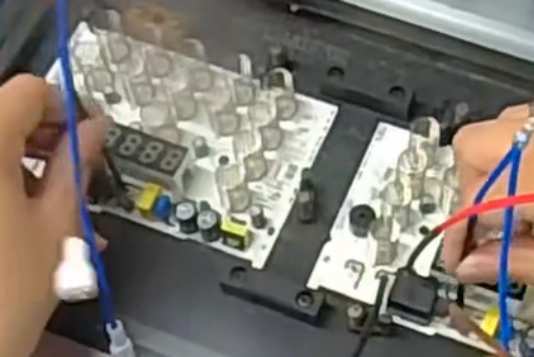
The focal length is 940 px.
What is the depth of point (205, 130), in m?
0.421
